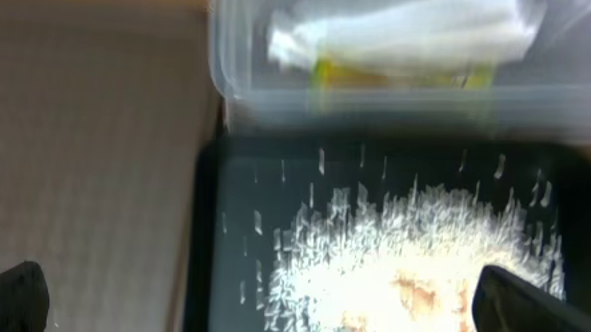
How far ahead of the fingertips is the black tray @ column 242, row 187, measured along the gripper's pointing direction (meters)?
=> 0.222 m
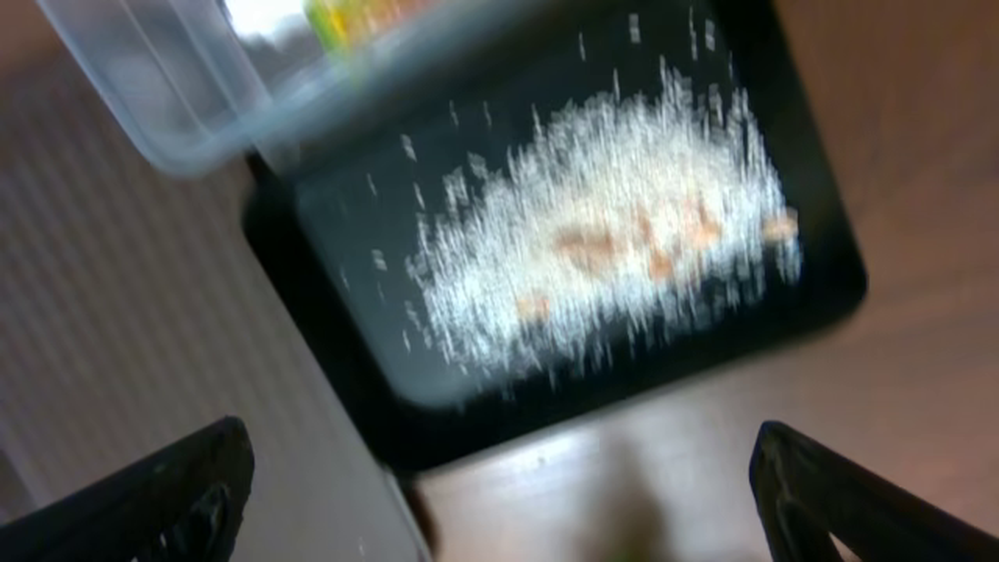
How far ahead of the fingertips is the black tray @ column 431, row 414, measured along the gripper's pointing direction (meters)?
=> 0.184 m
